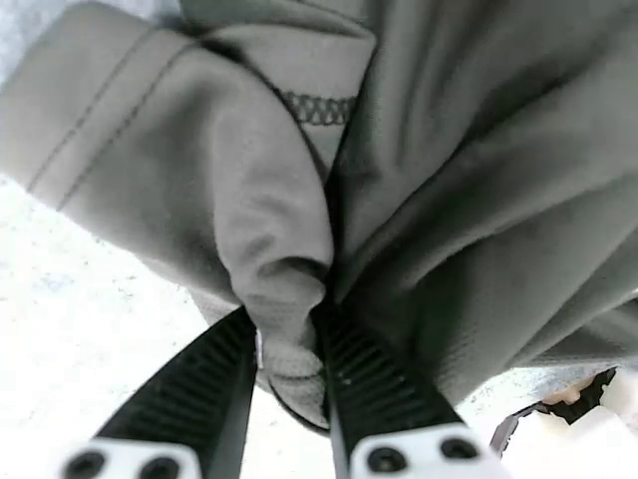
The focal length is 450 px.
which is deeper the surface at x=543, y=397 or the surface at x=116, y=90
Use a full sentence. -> In this photo, of the surface at x=543, y=397 and the surface at x=116, y=90, the more distant one is the surface at x=543, y=397.
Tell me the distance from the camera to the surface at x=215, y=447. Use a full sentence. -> The surface at x=215, y=447 lies at roughly 10.8 cm from the camera.
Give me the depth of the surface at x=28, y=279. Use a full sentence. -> Relative to the camera, the surface at x=28, y=279 sits at a depth of 13.1 cm.
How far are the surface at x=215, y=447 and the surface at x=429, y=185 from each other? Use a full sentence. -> From the surface at x=215, y=447 to the surface at x=429, y=185 it is 11.8 cm.
